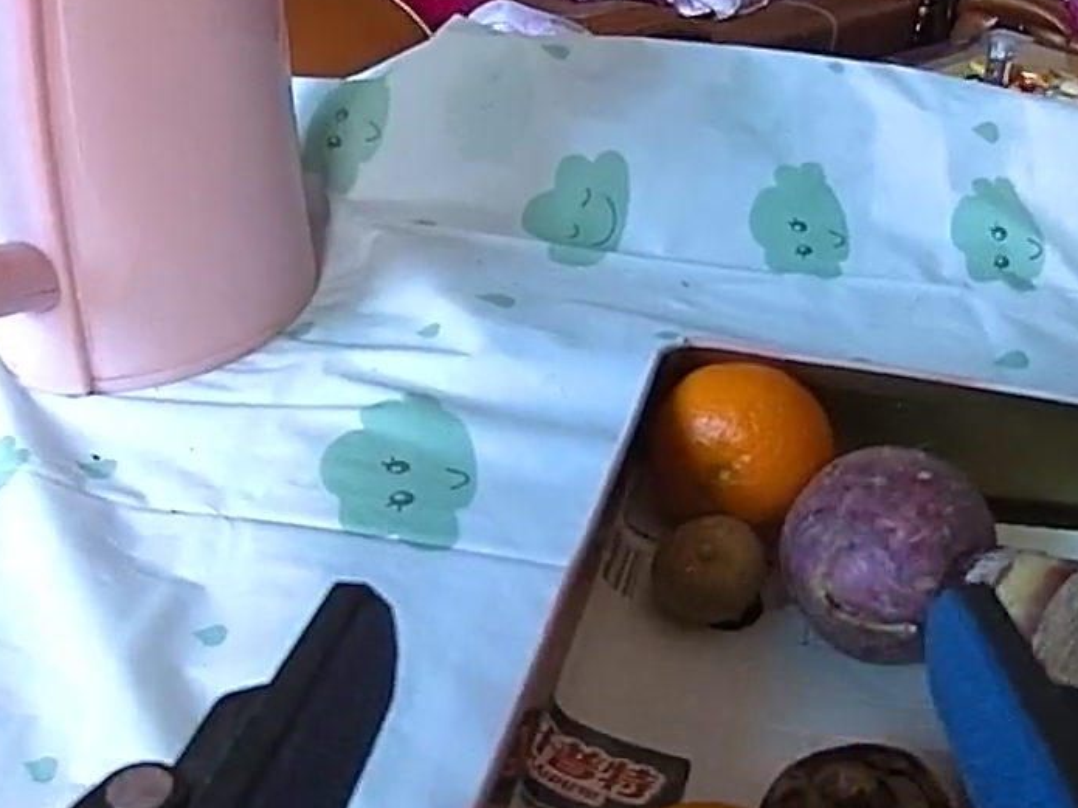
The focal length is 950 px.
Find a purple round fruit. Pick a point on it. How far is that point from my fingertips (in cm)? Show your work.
Where the fingertips would meet: at (656, 603), depth: about 13.1 cm
Purple round fruit: at (880, 552), depth: about 19.2 cm
Ahead = object depth - fingertip depth = 19.2 - 13.1 = 6.1 cm
Right of the fingertips: about 4.6 cm
Down from the fingertips: about 0.6 cm
Total distance = sqrt(ahead^2 + right^2 + down^2) = sqrt(6.1^2 + 4.6^2 + 0.6^2) = 7.7 cm
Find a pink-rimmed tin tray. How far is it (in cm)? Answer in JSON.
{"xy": [1074, 444], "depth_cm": 24.1}
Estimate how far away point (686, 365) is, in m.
0.25
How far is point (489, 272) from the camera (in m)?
0.35
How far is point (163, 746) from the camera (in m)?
0.17
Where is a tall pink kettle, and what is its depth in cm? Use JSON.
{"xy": [127, 56], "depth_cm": 24.9}
